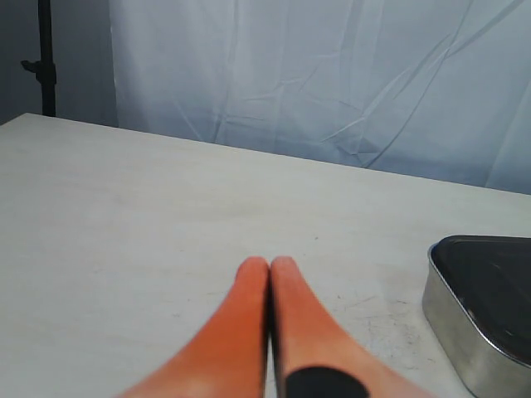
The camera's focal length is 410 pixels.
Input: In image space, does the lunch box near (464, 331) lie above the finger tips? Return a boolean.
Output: False.
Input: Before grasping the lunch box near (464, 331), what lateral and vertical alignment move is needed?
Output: Slide 155 millimeters to the right and 153 millimeters down.
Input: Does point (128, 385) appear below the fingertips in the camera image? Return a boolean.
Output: True.
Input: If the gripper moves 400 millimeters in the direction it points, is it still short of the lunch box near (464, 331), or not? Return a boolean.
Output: False
